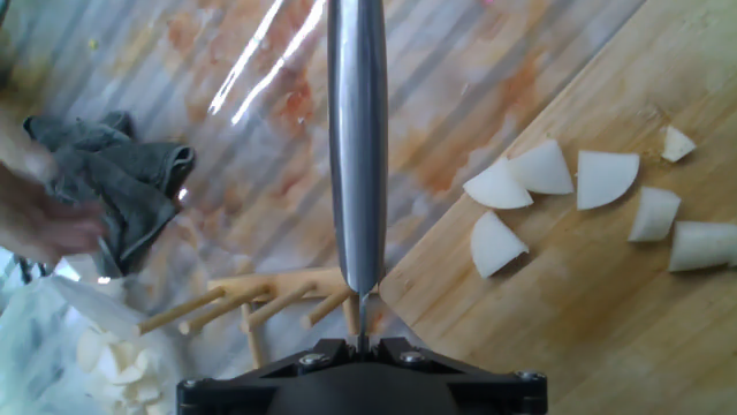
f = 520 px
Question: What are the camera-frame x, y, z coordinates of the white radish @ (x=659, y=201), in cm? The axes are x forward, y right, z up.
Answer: (29.0, 15.9, 0.1)

